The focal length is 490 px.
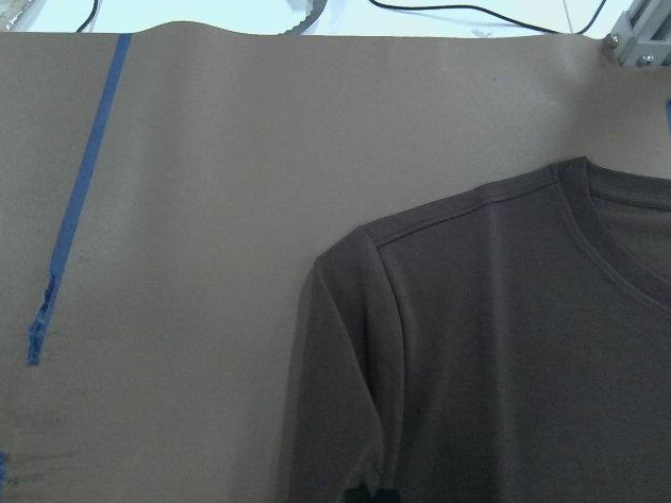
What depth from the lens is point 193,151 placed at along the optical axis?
0.34 m

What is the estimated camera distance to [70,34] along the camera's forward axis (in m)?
0.39

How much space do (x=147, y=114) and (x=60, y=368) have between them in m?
0.18

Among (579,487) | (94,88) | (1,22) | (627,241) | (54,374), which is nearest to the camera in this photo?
(579,487)

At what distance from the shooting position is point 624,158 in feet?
1.09

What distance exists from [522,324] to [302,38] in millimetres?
263

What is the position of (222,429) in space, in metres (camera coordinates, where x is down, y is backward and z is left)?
(0.094, -0.262, 0.060)

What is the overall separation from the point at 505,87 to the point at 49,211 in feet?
1.06

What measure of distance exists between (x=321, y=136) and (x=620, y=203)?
20.0 centimetres

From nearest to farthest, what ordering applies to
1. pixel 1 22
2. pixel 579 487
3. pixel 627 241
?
pixel 579 487 < pixel 627 241 < pixel 1 22

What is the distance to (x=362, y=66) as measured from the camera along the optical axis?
0.37 metres

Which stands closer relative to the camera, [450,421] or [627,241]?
[450,421]

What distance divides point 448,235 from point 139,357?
0.20 metres

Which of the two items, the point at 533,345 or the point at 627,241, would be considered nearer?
the point at 533,345

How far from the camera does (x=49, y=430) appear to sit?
26.2 centimetres

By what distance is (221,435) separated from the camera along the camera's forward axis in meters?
0.26

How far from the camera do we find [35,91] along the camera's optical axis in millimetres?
362

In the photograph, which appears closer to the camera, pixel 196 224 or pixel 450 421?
pixel 450 421

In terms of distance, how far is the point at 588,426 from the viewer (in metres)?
0.26

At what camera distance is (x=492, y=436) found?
0.847 ft

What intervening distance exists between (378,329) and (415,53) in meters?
0.22

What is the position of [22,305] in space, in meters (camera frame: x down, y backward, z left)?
(0.032, -0.292, 0.185)

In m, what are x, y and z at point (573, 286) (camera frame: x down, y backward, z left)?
(0.021, -0.293, -0.141)
